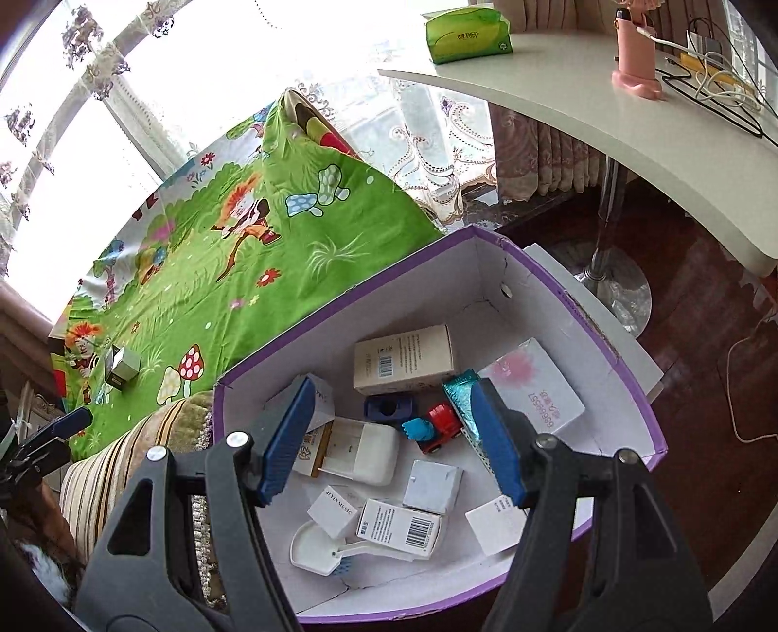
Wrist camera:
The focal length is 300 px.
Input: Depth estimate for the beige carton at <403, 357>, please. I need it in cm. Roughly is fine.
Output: Approximately 27 centimeters.
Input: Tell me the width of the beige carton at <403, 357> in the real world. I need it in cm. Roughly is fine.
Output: I'd estimate 6 centimeters.
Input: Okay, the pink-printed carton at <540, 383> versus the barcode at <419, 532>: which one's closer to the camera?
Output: Pretty sure it's the barcode.
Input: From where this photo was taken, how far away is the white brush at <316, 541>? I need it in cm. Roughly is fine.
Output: It's about 21 centimeters away.
